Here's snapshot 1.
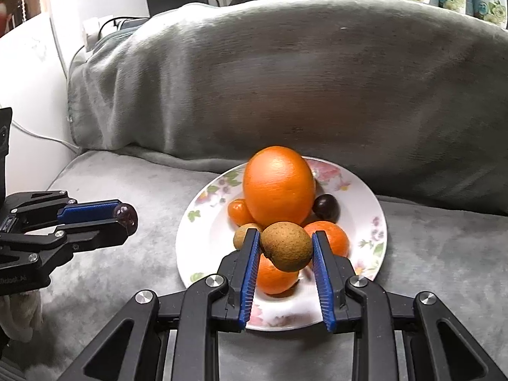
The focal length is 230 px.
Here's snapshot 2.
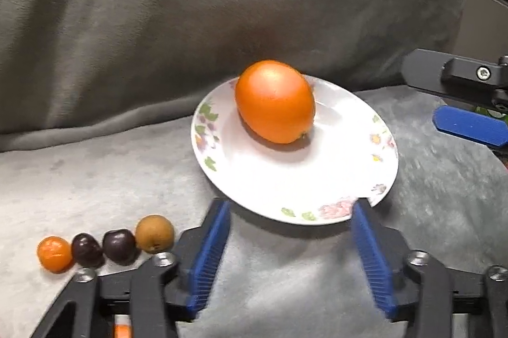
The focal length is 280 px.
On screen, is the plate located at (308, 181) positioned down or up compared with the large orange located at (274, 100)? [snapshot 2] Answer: down
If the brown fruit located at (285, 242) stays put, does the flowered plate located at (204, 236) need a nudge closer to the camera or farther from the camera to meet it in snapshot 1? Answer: closer
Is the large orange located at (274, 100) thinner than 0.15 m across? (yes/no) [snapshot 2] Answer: yes
